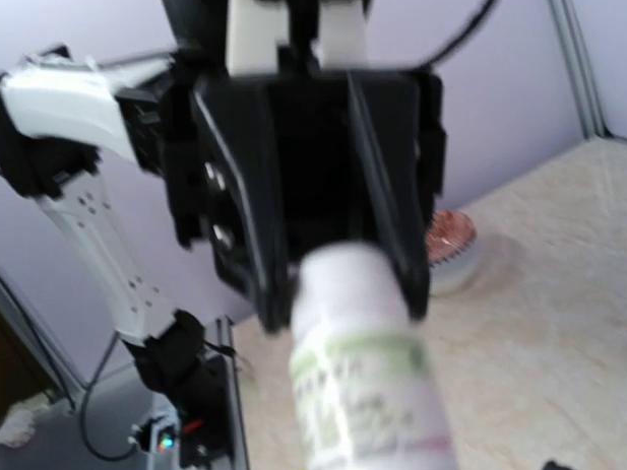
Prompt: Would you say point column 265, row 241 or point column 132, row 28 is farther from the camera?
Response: point column 132, row 28

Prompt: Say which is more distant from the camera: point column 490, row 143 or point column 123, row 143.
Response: point column 490, row 143

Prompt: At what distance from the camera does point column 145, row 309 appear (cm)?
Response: 55.2 centimeters

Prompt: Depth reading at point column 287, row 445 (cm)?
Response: 53.9 centimeters

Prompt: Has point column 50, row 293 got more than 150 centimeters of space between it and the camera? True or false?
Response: false

